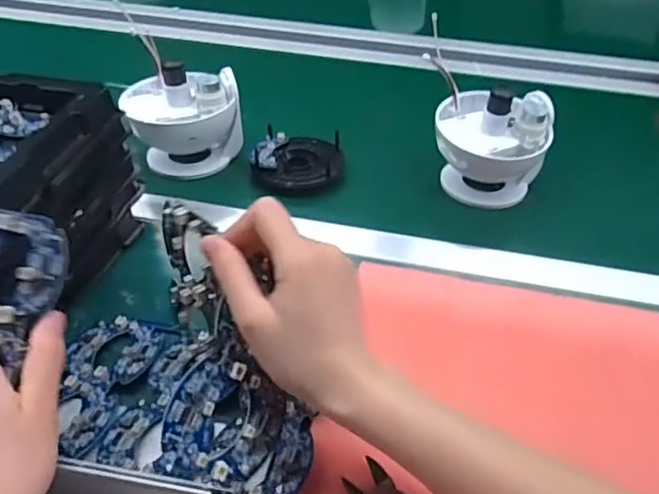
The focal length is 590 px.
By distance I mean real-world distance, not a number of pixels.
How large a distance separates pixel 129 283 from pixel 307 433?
22.7cm

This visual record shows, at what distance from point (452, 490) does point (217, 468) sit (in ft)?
0.415

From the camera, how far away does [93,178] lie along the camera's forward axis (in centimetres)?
50.4

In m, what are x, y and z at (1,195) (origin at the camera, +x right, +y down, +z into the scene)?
(-0.219, -0.035, 0.403)

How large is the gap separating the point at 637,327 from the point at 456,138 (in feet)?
0.825

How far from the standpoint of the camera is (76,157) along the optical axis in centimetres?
47.7

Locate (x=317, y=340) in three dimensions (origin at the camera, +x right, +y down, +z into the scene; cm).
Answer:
(-0.6, 5.0, 31.5)

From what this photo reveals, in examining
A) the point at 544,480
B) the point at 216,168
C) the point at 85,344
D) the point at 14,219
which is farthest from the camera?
the point at 216,168

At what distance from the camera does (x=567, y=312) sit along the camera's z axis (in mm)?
496

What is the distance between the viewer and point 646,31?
1.313 meters

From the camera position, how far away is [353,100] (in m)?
1.008

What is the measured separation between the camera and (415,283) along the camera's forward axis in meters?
0.507

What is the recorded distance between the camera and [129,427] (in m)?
0.393

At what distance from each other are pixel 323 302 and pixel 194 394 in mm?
87

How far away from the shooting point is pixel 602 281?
54.0 cm

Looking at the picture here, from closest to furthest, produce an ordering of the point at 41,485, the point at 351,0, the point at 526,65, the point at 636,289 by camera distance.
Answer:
the point at 41,485
the point at 636,289
the point at 526,65
the point at 351,0

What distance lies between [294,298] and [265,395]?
0.068 metres

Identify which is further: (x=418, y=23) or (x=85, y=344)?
(x=418, y=23)

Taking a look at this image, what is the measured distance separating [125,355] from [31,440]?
0.141 meters

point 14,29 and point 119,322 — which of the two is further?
point 14,29

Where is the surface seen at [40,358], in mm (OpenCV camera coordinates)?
(-159, 61, 331)

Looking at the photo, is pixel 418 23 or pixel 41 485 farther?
pixel 418 23

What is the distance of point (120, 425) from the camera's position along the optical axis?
39.4cm
